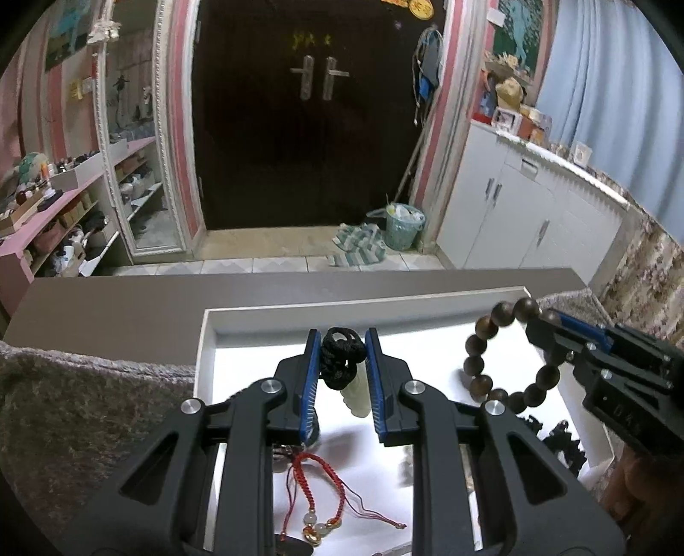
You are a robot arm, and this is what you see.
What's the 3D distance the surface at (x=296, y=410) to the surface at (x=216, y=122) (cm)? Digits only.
164.0
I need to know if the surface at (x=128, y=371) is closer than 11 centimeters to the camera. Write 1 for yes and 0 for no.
0
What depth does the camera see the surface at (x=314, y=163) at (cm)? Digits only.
153.6
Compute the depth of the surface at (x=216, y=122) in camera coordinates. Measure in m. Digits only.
1.228
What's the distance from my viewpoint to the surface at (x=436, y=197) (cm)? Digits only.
154.1
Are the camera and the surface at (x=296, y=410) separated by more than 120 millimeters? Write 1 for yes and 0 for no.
0
